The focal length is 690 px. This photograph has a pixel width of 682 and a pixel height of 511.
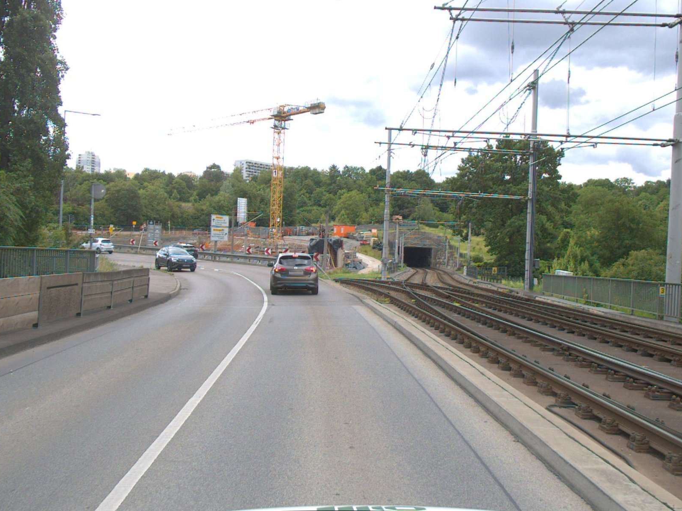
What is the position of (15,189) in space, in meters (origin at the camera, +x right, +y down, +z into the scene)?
(-9.74, -1.89, 20.49)

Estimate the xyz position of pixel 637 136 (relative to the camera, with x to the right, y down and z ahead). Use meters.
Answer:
(8.41, -3.23, 19.58)

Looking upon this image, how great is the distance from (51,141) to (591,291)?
2068 cm

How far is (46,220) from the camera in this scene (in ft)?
89.0

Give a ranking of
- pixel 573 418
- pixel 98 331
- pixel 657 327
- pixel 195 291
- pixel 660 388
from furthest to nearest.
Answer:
pixel 195 291 → pixel 657 327 → pixel 98 331 → pixel 660 388 → pixel 573 418

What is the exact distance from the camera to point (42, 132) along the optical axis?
24.9m

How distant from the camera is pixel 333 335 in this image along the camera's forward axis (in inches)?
515

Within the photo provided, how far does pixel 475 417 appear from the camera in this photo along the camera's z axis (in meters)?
6.59

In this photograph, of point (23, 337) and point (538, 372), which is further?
point (23, 337)

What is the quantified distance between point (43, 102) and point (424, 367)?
21217 millimetres

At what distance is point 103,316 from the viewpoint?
14.2 meters

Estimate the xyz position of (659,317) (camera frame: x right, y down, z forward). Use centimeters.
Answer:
(881, 163, 1912)

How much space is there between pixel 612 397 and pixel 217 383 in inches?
171

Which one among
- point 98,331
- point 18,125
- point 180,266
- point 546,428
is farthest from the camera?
point 180,266

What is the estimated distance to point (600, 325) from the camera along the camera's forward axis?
1779 cm

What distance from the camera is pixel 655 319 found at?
1830 cm

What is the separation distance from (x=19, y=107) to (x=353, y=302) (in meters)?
13.5

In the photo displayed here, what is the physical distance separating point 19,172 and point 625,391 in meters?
22.5

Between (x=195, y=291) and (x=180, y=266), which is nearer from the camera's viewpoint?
(x=195, y=291)

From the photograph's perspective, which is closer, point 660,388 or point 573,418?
point 573,418

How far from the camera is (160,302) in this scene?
2003cm

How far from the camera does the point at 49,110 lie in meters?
26.7

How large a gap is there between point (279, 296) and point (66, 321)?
12.4 metres
